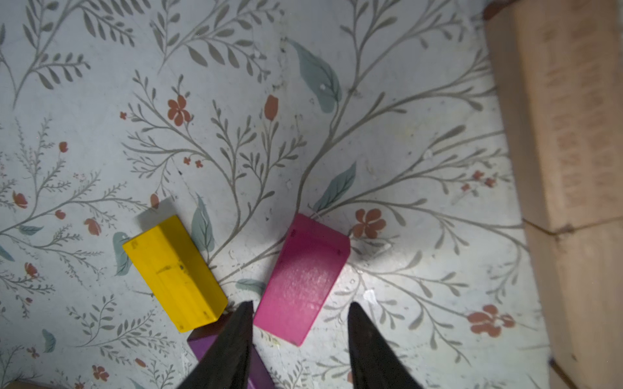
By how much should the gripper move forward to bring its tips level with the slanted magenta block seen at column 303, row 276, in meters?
0.012
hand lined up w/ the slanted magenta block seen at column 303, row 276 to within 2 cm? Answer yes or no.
yes
